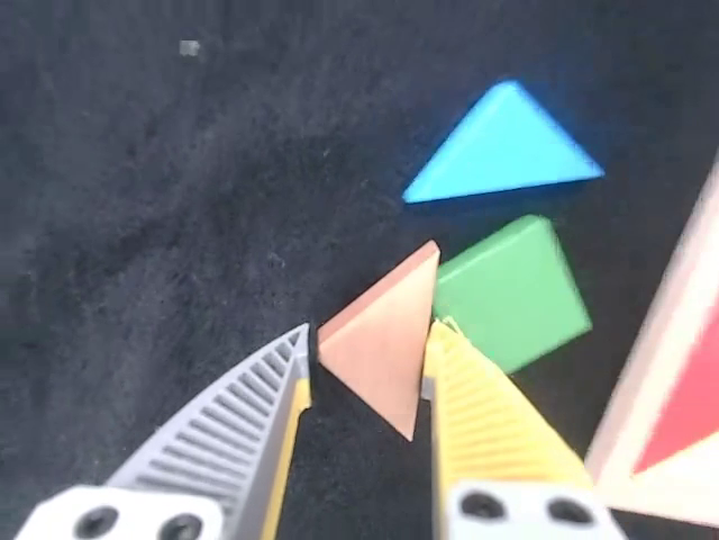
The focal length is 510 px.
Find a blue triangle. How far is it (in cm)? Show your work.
Location: (506, 147)
Opposite edges: (489, 89), (504, 191)
Apparent span = √((504 - 489)² + (191 - 89)²) = 103 px
Real span ≈ 2.5 cm
Depth = focal length · real span / apparent span = 510 · 2.5 / 103 = 12.4 cm
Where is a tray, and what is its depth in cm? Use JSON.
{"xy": [664, 371], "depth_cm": 15.1}
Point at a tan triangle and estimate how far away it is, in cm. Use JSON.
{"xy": [380, 354], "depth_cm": 12.1}
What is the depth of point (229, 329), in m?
0.139
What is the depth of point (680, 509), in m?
0.166
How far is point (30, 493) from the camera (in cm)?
14.8
